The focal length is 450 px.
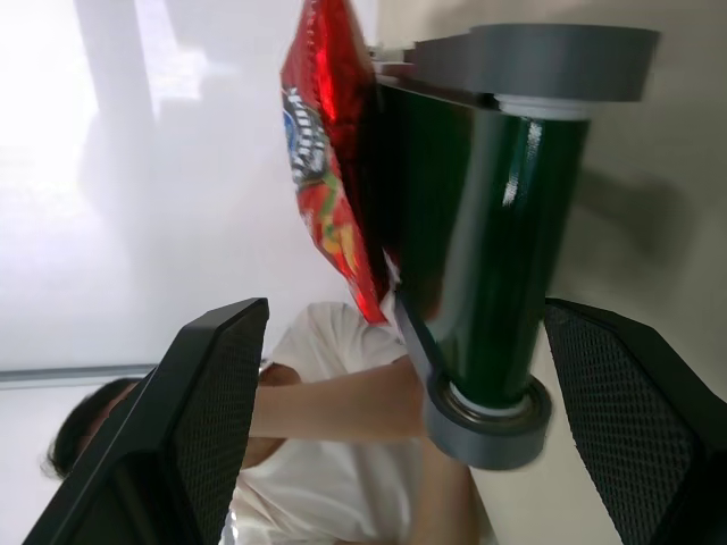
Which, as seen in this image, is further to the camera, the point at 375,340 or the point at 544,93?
the point at 375,340

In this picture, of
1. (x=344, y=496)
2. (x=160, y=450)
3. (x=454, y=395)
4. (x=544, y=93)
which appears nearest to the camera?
(x=160, y=450)

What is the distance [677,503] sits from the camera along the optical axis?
6.2cm

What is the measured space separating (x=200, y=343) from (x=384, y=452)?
0.665 metres

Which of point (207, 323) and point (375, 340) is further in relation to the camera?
point (375, 340)

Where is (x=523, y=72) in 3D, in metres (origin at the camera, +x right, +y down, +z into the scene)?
(0.029, -0.037, 0.081)

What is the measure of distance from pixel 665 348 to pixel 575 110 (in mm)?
45

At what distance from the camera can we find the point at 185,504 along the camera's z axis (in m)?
0.062

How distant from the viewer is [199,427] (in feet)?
0.217

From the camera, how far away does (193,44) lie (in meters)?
0.753

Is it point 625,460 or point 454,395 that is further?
point 454,395

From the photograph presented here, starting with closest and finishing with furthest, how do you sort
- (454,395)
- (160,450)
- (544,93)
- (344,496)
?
(160,450), (544,93), (454,395), (344,496)

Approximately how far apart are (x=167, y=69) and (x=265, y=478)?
0.691m

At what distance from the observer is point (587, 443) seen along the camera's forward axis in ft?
0.279

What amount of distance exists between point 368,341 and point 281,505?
28.7cm

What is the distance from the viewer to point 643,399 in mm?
68

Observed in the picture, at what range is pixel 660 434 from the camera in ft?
0.211

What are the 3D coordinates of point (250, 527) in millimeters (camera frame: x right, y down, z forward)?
(-174, 390, 688)

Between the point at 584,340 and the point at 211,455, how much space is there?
0.227 feet

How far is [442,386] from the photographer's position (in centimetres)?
13.7

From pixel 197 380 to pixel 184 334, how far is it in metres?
0.015

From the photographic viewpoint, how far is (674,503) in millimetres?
62

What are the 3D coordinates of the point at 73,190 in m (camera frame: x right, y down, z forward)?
(-0.540, -0.157, 0.831)
